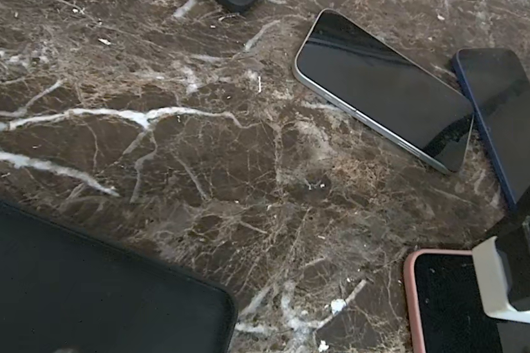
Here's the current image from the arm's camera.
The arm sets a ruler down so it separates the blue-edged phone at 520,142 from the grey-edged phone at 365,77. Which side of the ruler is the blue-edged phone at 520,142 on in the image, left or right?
Right.
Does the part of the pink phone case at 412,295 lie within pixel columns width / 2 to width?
Yes.
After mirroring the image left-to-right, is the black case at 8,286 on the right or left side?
Right.
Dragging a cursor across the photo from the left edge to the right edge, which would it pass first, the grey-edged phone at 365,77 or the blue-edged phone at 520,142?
The grey-edged phone.
